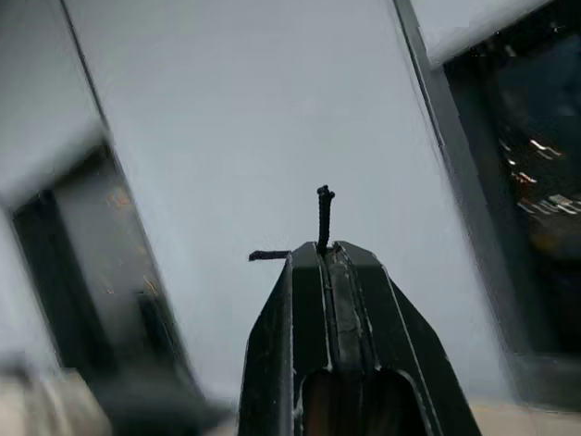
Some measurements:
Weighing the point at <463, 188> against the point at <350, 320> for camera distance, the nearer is the point at <350, 320>.
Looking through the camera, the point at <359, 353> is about 6.1 cm away.
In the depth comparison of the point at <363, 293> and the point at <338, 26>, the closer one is the point at <363, 293>.
